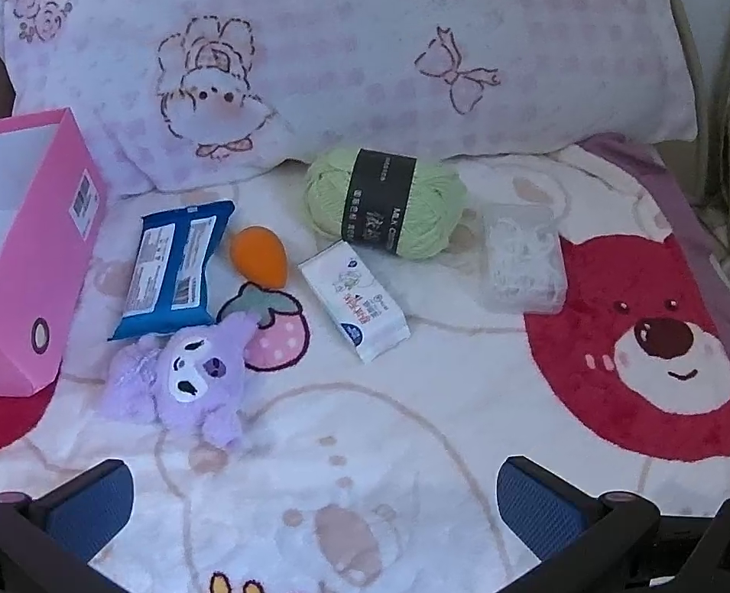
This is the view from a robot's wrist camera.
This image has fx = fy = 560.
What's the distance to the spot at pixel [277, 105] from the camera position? 0.458 metres.
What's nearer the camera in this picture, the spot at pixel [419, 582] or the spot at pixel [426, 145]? The spot at pixel [419, 582].
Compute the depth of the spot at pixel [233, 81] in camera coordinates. 0.443 metres.
